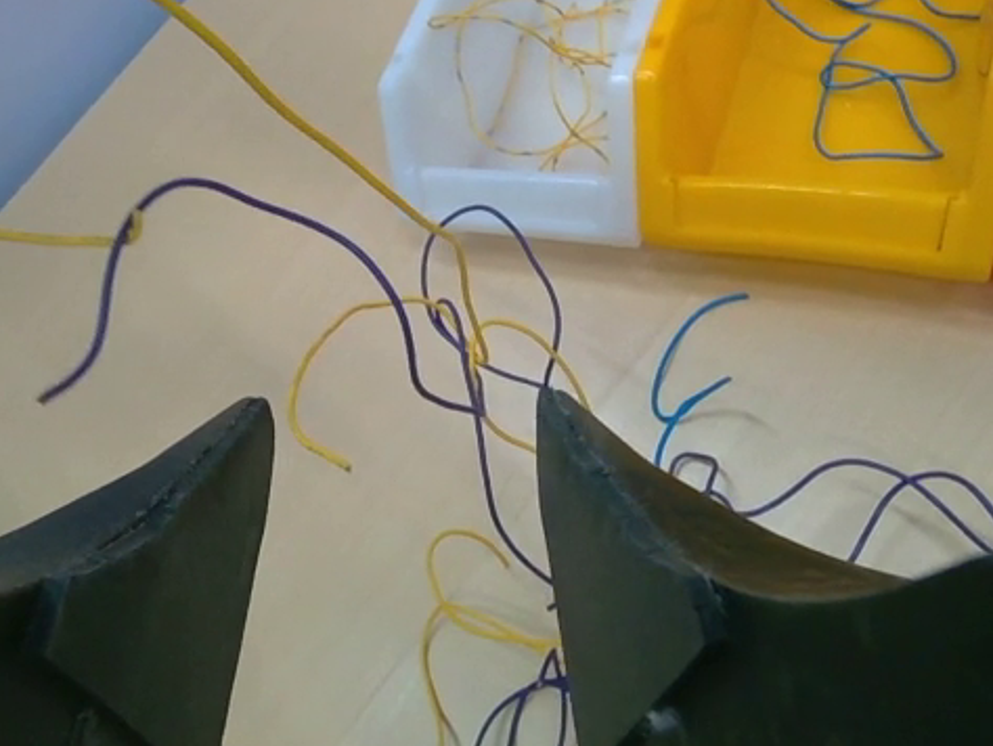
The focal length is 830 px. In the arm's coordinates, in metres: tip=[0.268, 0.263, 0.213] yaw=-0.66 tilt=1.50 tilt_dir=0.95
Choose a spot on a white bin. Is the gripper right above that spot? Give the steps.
White bin: at (512, 195)
Spot straight below the gripper: (660, 638)
Error right in the image ~ -0.023 m
Error up in the image ~ 0.173 m
Image right, in the arm's axes = (cos(yaw), sin(yaw)) = (cos(-0.66), sin(-0.66)) = (0.790, -0.613)
Image up, in the arm's axes = (-sin(yaw), cos(yaw)) = (0.613, 0.790)
Move = error right * image right + error up * image up = -0.023 * (0.790, -0.613) + 0.173 * (0.613, 0.790) = (0.088, 0.151) m
Target = tip + move = (0.268, 0.263) + (0.088, 0.151) = (0.356, 0.414) m
Distance to move = sqrt(0.088**2 + 0.151**2) = 0.175 m
Lined up (within 0.02 m)? 0.175 >= 0.02, so no
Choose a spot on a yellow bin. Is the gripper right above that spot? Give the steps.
Yellow bin: at (805, 216)
Spot straight below the gripper: (660, 638)
Error right in the image ~ 0.084 m
Error up in the image ~ 0.121 m
Image right, in the arm's axes = (cos(yaw), sin(yaw)) = (cos(-0.66), sin(-0.66)) = (0.790, -0.613)
Image up, in the arm's axes = (-sin(yaw), cos(yaw)) = (0.613, 0.790)
Move = error right * image right + error up * image up = 0.084 * (0.790, -0.613) + 0.121 * (0.613, 0.790) = (0.141, 0.044) m
Target = tip + move = (0.268, 0.263) + (0.141, 0.044) = (0.409, 0.307) m
Distance to move = sqrt(0.141**2 + 0.044**2) = 0.148 m
Lined up (within 0.02 m)? 0.148 >= 0.02, so no
